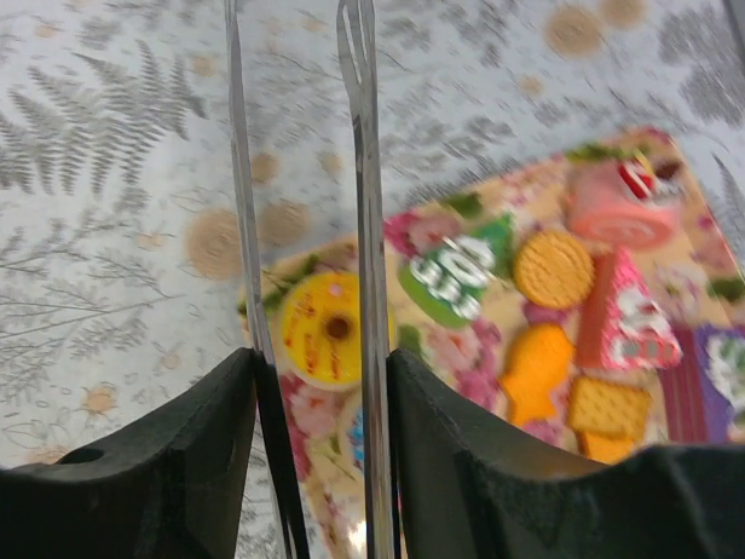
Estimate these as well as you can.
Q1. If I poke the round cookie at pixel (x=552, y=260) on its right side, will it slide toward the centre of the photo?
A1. Yes

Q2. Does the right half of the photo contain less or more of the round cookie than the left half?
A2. More

